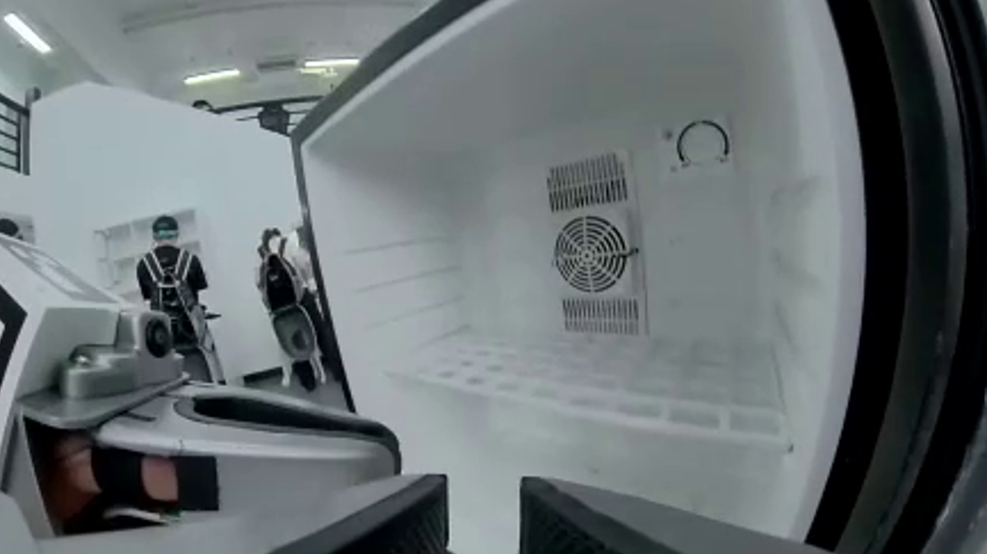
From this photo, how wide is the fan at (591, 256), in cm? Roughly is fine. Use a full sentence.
The real-world width of the fan at (591, 256) is close to 8 centimetres.
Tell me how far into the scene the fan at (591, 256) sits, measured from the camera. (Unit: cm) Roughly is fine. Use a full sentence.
Along the camera's viewing axis, the fan at (591, 256) is 34 centimetres out.
